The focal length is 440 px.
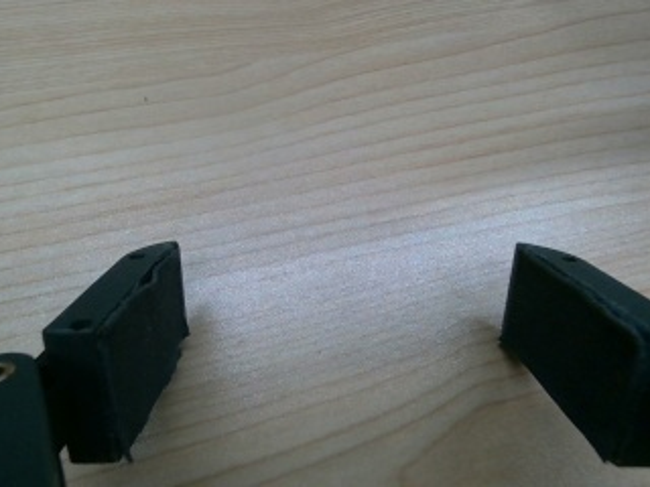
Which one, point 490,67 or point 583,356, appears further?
point 490,67

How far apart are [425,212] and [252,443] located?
73 mm

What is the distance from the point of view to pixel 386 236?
0.387ft

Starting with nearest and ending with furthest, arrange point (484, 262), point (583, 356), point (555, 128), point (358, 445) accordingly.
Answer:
1. point (583, 356)
2. point (358, 445)
3. point (484, 262)
4. point (555, 128)

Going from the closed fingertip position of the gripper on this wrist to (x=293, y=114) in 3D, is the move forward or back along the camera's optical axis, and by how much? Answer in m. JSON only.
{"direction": "forward", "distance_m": 0.024}

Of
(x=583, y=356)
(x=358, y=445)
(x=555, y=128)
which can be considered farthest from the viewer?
(x=555, y=128)

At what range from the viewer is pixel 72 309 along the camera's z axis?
0.06 m

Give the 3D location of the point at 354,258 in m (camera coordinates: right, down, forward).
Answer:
(0.007, 0.004, 0.114)

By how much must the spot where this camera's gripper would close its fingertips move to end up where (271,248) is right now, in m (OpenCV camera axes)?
(-0.017, -0.006, 0.001)

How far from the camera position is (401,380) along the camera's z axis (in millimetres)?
100

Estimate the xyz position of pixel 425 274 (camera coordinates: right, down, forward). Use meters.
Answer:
(0.025, 0.008, 0.113)

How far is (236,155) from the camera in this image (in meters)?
0.13

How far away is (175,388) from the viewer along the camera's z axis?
0.10 m

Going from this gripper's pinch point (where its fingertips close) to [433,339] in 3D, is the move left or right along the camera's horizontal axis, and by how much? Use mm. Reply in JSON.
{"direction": "right", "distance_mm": 22}

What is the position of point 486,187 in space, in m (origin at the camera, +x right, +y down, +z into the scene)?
(0.045, -0.016, 0.127)

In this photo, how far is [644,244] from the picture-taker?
120mm

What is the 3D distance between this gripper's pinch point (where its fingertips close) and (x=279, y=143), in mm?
45

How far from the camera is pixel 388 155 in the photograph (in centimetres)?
13.1

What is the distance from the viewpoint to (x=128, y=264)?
0.258 ft

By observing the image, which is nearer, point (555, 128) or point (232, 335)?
point (232, 335)

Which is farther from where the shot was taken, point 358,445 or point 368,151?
point 368,151

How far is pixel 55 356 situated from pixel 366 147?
0.10 meters

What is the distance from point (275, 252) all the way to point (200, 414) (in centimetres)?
4.3

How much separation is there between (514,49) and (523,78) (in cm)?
1.4

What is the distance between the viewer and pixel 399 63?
0.494ft

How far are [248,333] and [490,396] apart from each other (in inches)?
2.21
